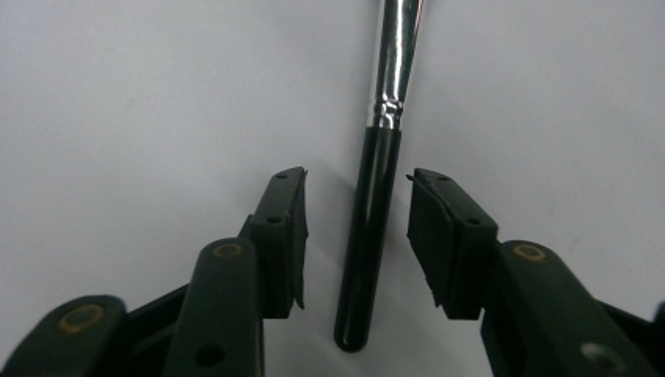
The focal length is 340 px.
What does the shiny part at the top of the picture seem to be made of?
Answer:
Polished metal
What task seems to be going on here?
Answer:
Probably grasping a slim object
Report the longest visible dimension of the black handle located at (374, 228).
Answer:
About 72 mm.
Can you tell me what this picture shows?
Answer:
A slim object with a black handle and a shiny silver upper part lies on a pale surface between two dark gripper fingers.
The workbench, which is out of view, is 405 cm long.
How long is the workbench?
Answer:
405 cm
